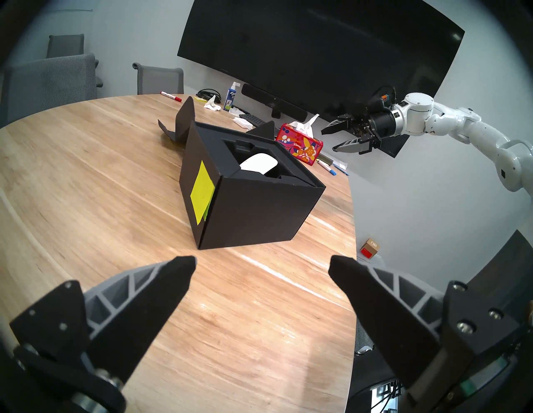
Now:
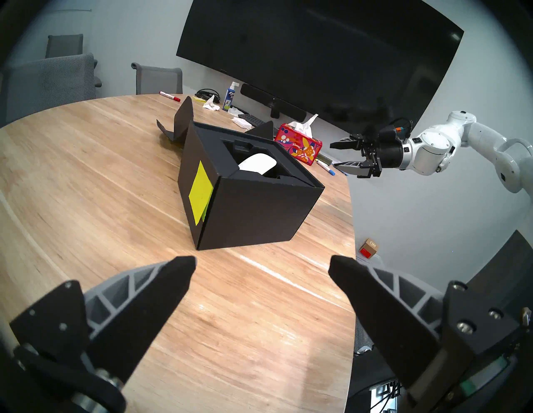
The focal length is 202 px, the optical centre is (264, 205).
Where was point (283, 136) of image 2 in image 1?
[284, 136]
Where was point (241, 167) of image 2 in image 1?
[242, 166]
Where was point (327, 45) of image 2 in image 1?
[328, 45]
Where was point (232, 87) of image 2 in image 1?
[233, 88]
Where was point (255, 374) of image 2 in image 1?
[256, 373]
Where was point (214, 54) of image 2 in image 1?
[215, 54]
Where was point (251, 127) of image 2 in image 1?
[252, 127]
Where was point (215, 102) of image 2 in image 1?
[216, 102]
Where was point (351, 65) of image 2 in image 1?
[352, 65]
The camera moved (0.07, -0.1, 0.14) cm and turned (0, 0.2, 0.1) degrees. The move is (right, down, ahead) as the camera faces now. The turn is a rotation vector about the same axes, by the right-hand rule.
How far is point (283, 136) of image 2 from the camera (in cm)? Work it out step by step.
Match in image 1: (284, 136)
Lens distortion: small
With the camera's turn undone = (284, 136) rotated by (0, -0.2, -0.1) degrees = (283, 136)
Shift in x = 283 - 283 = 0 px, too small to triangulate
Estimated depth ≈ 99.9 cm
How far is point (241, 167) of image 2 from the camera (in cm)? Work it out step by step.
Match in image 1: (242, 166)
Lens distortion: small
With the camera's turn undone = (242, 166) rotated by (0, -0.2, -0.1) degrees = (241, 166)
Shift in y = 166 - 167 = -1 px, too small to triangulate
Estimated depth ≈ 42.6 cm
